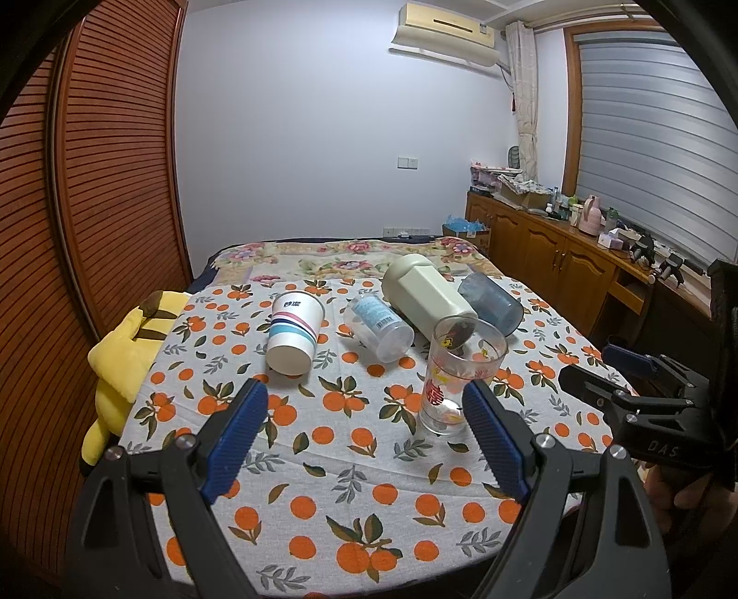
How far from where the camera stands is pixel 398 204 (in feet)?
7.377

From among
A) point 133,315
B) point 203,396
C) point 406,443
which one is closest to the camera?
point 406,443

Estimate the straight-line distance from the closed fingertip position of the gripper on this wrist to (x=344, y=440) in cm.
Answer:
14.4

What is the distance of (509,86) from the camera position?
5.808ft

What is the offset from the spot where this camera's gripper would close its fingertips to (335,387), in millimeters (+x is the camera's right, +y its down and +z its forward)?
(-33, 55, 169)

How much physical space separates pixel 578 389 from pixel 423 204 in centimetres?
236.9

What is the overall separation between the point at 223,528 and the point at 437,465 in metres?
0.192

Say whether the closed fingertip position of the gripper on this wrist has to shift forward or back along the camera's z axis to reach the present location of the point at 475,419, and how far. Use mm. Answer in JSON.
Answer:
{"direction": "back", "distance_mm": 33}

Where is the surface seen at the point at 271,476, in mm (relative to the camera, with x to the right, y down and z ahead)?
(-81, 145, 200)

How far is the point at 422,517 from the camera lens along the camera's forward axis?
17.6 cm

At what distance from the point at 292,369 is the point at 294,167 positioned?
6.620 feet

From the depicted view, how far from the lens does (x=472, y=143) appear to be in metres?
2.057

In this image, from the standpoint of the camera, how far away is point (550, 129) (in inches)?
61.86

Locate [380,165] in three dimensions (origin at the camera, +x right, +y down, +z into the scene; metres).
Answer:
(0.111, -1.112, 2.045)

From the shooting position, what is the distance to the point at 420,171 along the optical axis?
6.989 ft

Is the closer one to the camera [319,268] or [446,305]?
[446,305]

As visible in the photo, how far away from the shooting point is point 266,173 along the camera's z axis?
1887 mm

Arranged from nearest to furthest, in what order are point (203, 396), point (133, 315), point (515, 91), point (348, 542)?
point (348, 542), point (203, 396), point (133, 315), point (515, 91)

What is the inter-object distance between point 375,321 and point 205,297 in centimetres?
32.0

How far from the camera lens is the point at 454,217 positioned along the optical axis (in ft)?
7.864

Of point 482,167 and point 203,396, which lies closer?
point 203,396

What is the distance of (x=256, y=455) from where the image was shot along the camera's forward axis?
0.707 feet

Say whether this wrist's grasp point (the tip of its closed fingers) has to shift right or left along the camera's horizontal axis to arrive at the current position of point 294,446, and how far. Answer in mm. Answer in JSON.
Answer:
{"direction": "left", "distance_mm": 65}

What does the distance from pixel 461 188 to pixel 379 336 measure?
2.383 meters

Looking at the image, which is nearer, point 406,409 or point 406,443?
point 406,443

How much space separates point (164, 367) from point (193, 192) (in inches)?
83.03

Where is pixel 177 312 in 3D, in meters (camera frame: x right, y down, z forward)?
(-0.437, 0.014, 0.552)
